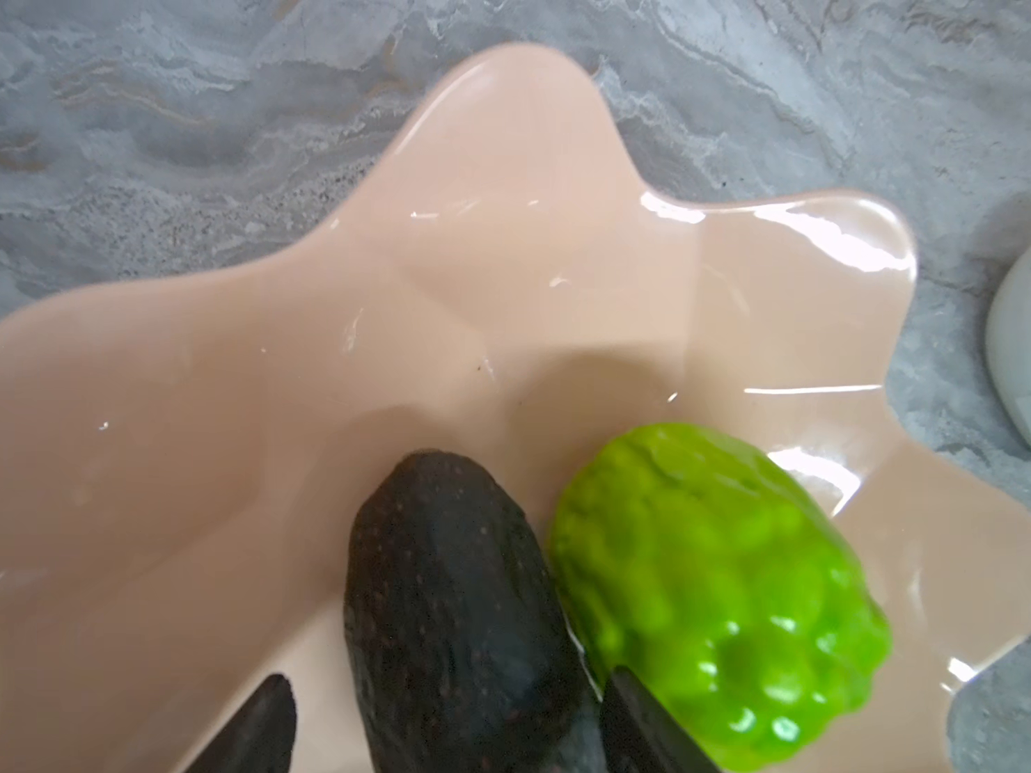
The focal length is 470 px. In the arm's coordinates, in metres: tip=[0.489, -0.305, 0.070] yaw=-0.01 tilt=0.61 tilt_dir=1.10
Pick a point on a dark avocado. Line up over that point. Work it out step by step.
Dark avocado: pixel (476, 699)
Spot straight below the gripper: (449, 691)
Error right in the picture ≈ 0.001 m
Error up in the picture ≈ 0.004 m
Picture right, in the arm's axes = (cos(yaw), sin(yaw)) = (cos(-0.01), sin(-0.01)) = (1.000, -0.010)
Picture up, in the arm's axes = (-sin(yaw), cos(yaw)) = (0.010, 1.000)
Move = error right · picture right + error up · picture up = 0.001 · (1.000, -0.010) + 0.004 · (0.010, 1.000) = (0.001, 0.004) m
New position = tip + move = (0.489, -0.305) + (0.001, 0.004) = (0.490, -0.301) m
Distance to move = √(0.001² + 0.004²) = 0.004 m
Lined up to begin with (within 0.02 m)? 0.004 < 0.02, so yes
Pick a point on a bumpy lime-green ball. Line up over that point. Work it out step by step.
Bumpy lime-green ball: pixel (708, 575)
Spot straight below the gripper: (449, 691)
Error right in the picture ≈ 0.049 m
Error up in the picture ≈ 0.021 m
Picture right, in the arm's axes = (cos(yaw), sin(yaw)) = (cos(-0.01), sin(-0.01)) = (1.000, -0.010)
Picture up, in the arm's axes = (-sin(yaw), cos(yaw)) = (0.010, 1.000)
Move = error right · picture right + error up · picture up = 0.049 · (1.000, -0.010) + 0.021 · (0.010, 1.000) = (0.049, 0.021) m
New position = tip + move = (0.489, -0.305) + (0.049, 0.021) = (0.538, -0.284) m
Distance to move = √(0.049² + 0.021²) = 0.053 m
Lined up to begin with (within 0.02 m)? 0.053 ≥ 0.02, so no
